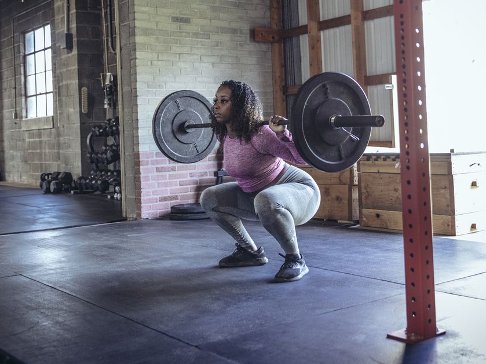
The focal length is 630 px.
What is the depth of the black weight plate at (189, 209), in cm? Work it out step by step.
Edges: (170, 209), (203, 208)
True size ≈ 32.7 cm
Size in pixels = sqrt((203 - 170)^2 + (209 - 208)^2) = 33 px
Depth = focal length * true size / size in pixels = 630 * 32.7 / 33 = 624.3 cm
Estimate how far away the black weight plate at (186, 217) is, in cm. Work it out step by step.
Edges: (169, 217), (208, 216)
True size ≈ 38.5 cm
Size in pixels = sqrt((208 - 169)^2 + (217 - 216)^2) = 39 px
Depth = focal length * true size / size in pixels = 630 * 38.5 / 39 = 621.9 cm
